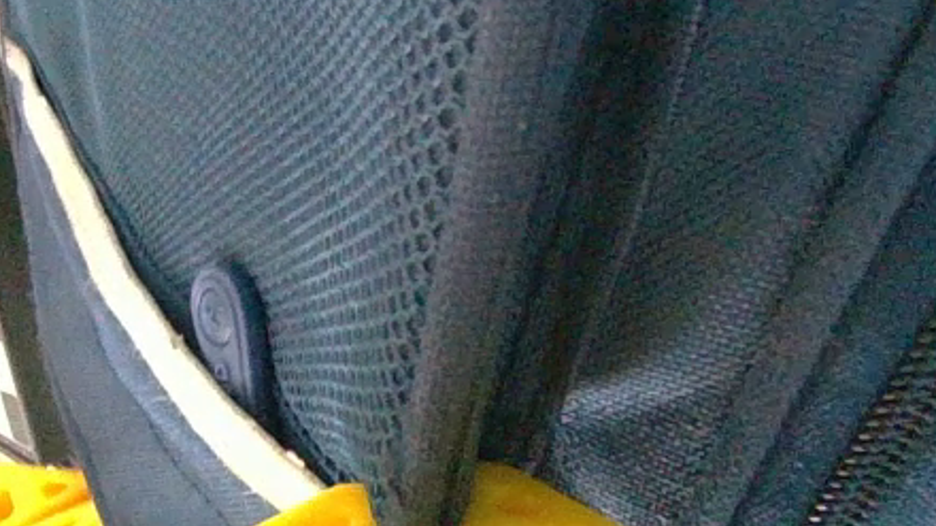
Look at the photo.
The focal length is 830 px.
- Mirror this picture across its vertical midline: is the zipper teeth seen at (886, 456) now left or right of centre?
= left
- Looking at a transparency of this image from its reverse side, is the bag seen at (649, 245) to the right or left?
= left
